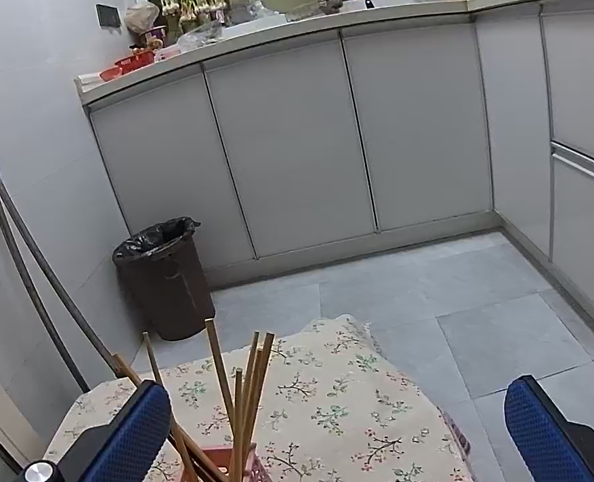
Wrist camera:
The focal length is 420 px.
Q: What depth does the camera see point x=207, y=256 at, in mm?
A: roughly 1372 mm
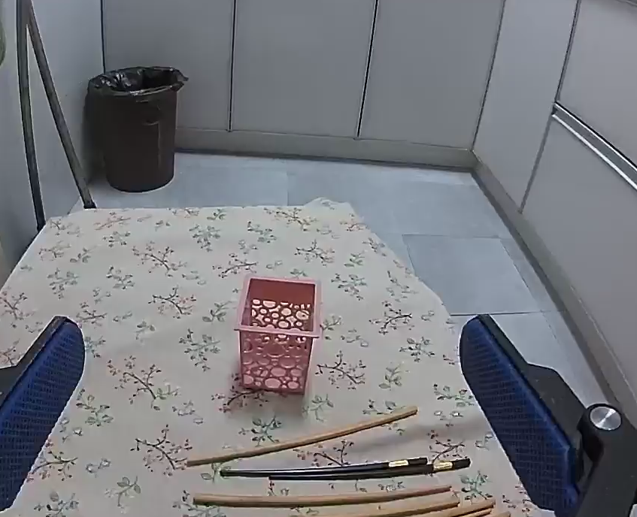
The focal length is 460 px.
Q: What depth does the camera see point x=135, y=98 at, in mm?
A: roughly 1024 mm
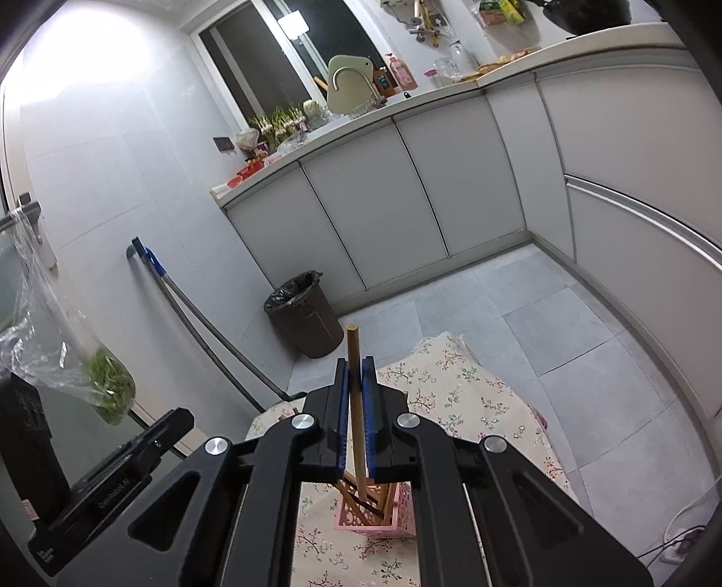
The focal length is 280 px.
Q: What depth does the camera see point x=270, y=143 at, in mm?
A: roughly 1434 mm
